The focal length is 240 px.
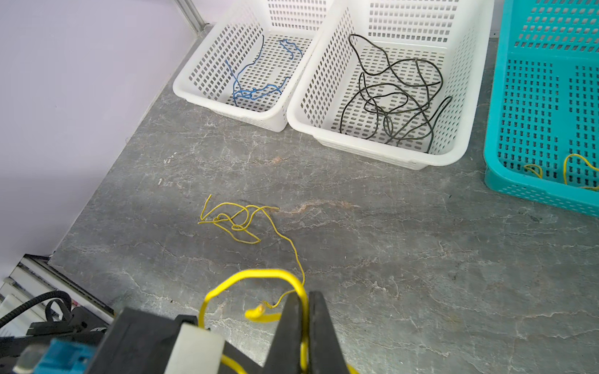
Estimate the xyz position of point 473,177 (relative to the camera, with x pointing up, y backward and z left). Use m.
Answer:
(0.016, -0.390, -0.280)

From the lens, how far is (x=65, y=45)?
1.683ft

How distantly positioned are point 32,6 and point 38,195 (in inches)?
14.12

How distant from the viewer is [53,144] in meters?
0.543

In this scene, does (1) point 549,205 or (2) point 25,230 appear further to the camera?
(2) point 25,230

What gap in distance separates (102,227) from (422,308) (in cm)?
63.1

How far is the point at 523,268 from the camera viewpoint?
1.101ft

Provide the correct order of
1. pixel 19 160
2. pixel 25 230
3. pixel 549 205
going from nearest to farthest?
pixel 549 205
pixel 19 160
pixel 25 230

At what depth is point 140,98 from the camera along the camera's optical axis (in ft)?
2.256

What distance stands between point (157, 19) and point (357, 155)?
68.4 cm

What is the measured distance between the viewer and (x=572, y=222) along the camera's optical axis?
0.338m

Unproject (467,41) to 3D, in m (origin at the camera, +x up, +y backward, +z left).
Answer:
(0.241, -0.408, -0.296)

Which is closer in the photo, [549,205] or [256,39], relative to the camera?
[549,205]

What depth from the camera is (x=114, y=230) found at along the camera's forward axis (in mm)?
533

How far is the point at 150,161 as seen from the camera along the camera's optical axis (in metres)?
0.581

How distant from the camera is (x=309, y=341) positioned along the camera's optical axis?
0.074 metres

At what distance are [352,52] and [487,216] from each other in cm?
39.8

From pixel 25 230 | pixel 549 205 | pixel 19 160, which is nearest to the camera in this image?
pixel 549 205

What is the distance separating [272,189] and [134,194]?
0.328 m

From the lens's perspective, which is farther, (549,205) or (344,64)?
(344,64)

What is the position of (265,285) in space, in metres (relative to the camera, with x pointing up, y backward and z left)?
(-0.148, -0.414, 0.055)

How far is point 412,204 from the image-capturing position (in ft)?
1.310

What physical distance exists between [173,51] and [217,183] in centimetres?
50.4
